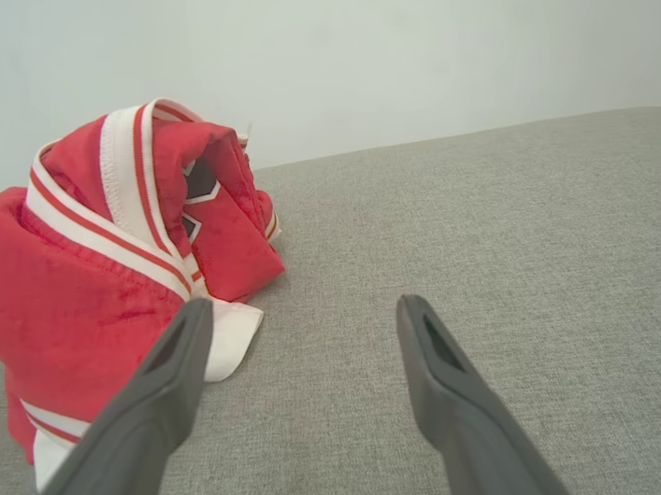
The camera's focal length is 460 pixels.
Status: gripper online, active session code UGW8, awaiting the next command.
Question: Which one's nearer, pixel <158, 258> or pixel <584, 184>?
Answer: pixel <158, 258>

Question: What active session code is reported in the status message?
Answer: The reported active session code is UGW8.

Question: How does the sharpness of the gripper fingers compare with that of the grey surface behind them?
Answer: The gripper fingers appear blurred, whereas the texture of the grey surface is comparatively sharp.

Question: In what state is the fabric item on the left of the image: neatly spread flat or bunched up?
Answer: Bunched up

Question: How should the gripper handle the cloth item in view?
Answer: It should pinch a raised fold of the fabric gently and lift it slowly so that the cloth does not slip or snag.

